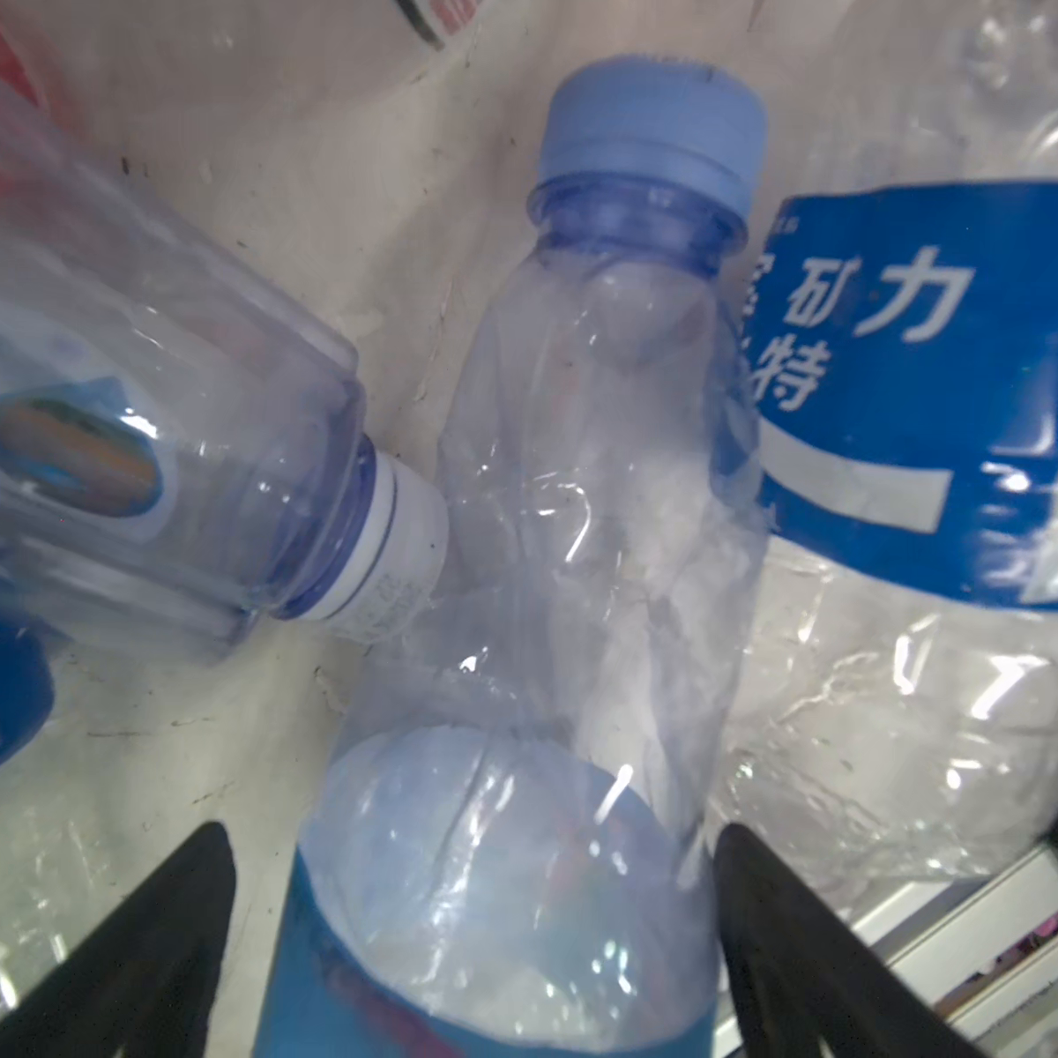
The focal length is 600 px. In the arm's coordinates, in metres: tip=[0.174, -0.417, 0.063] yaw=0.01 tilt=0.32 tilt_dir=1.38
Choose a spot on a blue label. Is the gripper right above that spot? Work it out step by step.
Blue label: pixel (1026, 354)
Where the gripper would land: (474, 863)
Offset right in the image ≈ 0.062 m
Offset up in the image ≈ 0.071 m
Image right, in the arm's axes = (cos(yaw), sin(yaw)) = (cos(0.01), sin(0.01)) = (1.000, 0.010)
Image up, in the arm's axes = (-sin(yaw), cos(yaw)) = (-0.010, 1.000)
Move = offset right × image right + offset up × image up = 0.062 × (1.000, 0.010) + 0.071 × (-0.010, 1.000) = (0.061, 0.072) m
Target = tip + move = (0.174, -0.417) + (0.061, 0.072) = (0.235, -0.345) m
Length of the move = √(0.061² + 0.072²) = 0.094 m
Lined up (within 0.02 m)? 0.094 ≥ 0.02, so no
